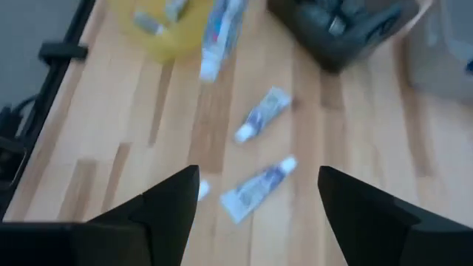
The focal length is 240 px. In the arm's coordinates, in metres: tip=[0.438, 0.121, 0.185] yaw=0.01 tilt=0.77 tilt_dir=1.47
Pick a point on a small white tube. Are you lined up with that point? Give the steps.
Small white tube: at (240, 200)
Going straight down, the gripper lands at: (229, 213)
Error right in the picture ~ 0.013 m
Error up in the picture ~ 0.014 m
Picture right, in the arm's axes = (cos(yaw), sin(yaw)) = (cos(0.01), sin(0.01)) = (1.000, 0.010)
Picture up, in the arm's axes = (-sin(yaw), cos(yaw)) = (-0.010, 1.000)
Move = error right * picture right + error up * picture up = 0.013 * (1.000, 0.010) + 0.014 * (-0.010, 1.000) = (0.013, 0.014) m
New position = tip + move = (0.438, 0.121) + (0.013, 0.014) = (0.451, 0.135) m
Distance to move = sqrt(0.013**2 + 0.014**2) = 0.019 m
Lined up (within 0.02 m)? 0.019 < 0.02, so yes
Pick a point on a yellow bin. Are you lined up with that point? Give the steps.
Yellow bin: at (168, 44)
Going straight down, the gripper lands at: (229, 213)
Error right in the picture ~ -0.088 m
Error up in the picture ~ 0.212 m
Picture right, in the arm's axes = (cos(yaw), sin(yaw)) = (cos(0.01), sin(0.01)) = (1.000, 0.010)
Picture up, in the arm's axes = (-sin(yaw), cos(yaw)) = (-0.010, 1.000)
Move = error right * picture right + error up * picture up = -0.088 * (1.000, 0.010) + 0.212 * (-0.010, 1.000) = (-0.090, 0.211) m
New position = tip + move = (0.438, 0.121) + (-0.090, 0.211) = (0.348, 0.332) m
Distance to move = sqrt((-0.090)**2 + 0.211**2) = 0.229 m
Lined up (within 0.02 m)? 0.229 >= 0.02, so no
